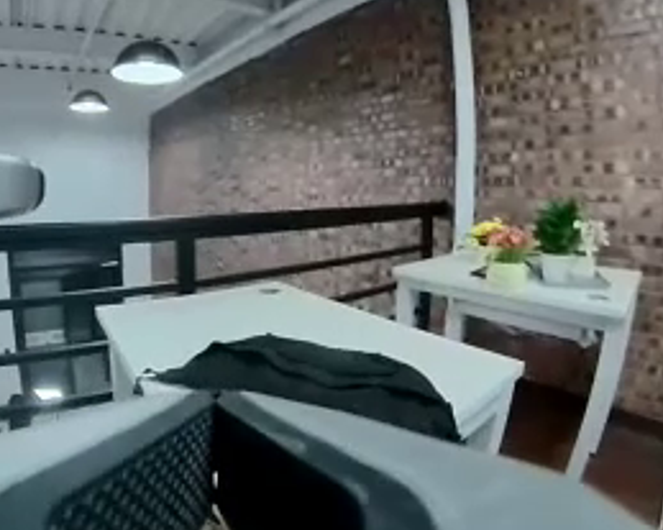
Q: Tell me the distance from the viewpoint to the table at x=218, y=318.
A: About 93 cm.
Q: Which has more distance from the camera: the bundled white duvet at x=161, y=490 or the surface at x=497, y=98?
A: No bundled white duvet in view, so I can't say.
